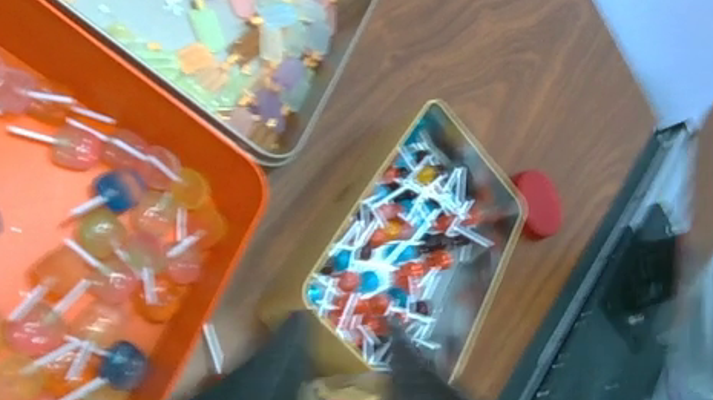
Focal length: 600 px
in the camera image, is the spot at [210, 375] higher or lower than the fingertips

The spot at [210, 375] is lower in the camera image.

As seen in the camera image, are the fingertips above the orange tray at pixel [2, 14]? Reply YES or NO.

NO.

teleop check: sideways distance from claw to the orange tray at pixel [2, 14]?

About 16.0 centimetres left, I think.

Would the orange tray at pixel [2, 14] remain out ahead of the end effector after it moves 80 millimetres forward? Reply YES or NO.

YES

